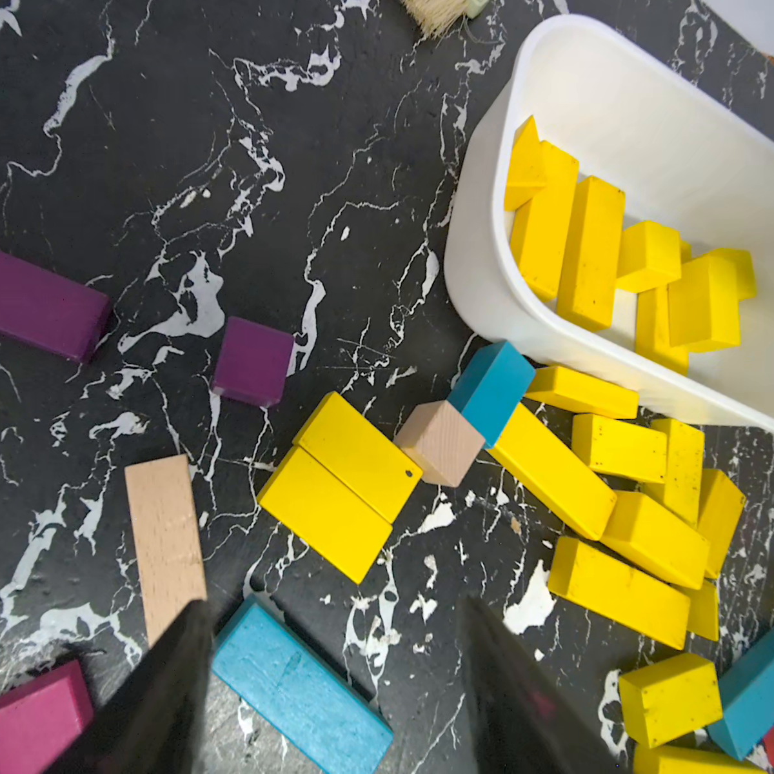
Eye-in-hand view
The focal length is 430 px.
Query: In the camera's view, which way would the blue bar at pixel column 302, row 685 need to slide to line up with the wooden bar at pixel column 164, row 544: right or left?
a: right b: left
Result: b
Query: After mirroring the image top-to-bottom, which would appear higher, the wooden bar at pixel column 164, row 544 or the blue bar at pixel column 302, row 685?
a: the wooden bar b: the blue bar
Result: b
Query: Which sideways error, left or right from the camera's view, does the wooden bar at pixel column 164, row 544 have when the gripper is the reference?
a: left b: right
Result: a
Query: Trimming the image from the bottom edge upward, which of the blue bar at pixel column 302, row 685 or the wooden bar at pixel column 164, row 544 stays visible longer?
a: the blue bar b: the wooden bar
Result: b
